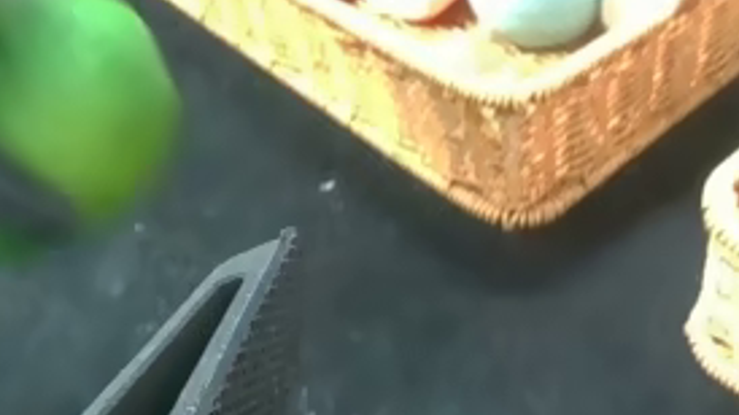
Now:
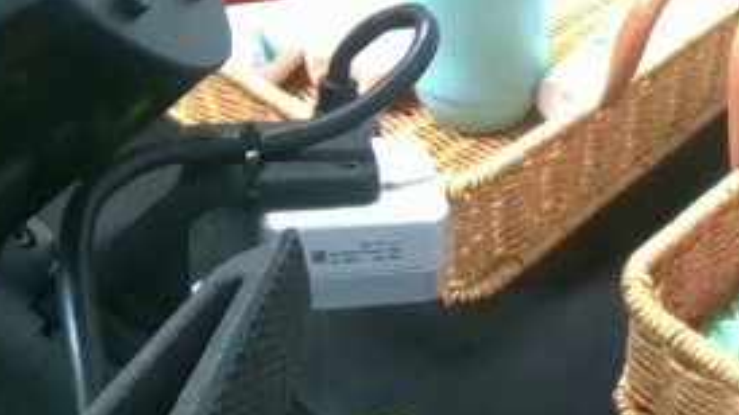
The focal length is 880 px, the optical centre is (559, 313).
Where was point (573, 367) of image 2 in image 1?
[641, 298]
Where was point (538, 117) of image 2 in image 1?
[602, 30]
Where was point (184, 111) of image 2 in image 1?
[228, 24]
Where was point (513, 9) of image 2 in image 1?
out of view
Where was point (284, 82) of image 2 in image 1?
out of view
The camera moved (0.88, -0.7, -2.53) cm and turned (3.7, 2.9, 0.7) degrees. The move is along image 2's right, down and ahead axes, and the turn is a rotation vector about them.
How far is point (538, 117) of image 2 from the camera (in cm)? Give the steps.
In image 1: (602, 30)
Lens distortion: small
Without the rotation = (602, 30) rotated by (-3.7, -2.9, -0.7) degrees = (554, 92)
Parallax in y = 92 − 117 = -25 px
Pixels from centre = 92 − 313 = -221 px
Depth = (focal length × move down − pixels from centre × move ahead) ÷ parallax = (880 × (-0.7) − (-221) × (-2.53)) ÷ (-25) = (-616 − 559.13) ÷ (-25) = -1175.13 ÷ (-25) = 47.0 cm
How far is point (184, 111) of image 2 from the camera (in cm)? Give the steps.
In image 1: (228, 24)
Lens distortion: small
Without the rotation = (228, 24) rotated by (-3.7, -2.9, -0.7) degrees = (180, 85)
Parallax in y = 85 − 111 = -26 px
Pixels from centre = 85 − 313 = -228 px
Depth = (focal length × move down − pixels from centre × move ahead) ÷ parallax = (880 × (-0.7) − (-228) × (-2.53)) ÷ (-26) = (-616 − 576.84) ÷ (-26) = -1192.84 ÷ (-26) = 45.9 cm
